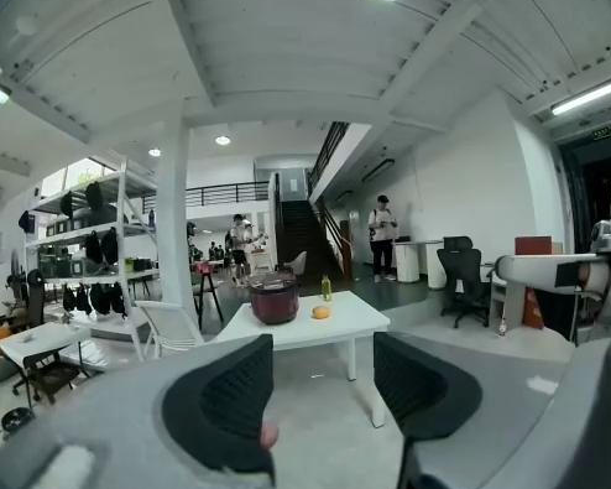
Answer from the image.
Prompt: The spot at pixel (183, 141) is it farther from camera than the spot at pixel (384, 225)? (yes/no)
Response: No

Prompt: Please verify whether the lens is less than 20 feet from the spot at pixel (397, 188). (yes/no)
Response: Yes

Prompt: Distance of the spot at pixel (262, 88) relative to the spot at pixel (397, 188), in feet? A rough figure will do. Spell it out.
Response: Ten feet

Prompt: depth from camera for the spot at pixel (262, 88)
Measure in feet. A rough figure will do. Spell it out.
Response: Five feet

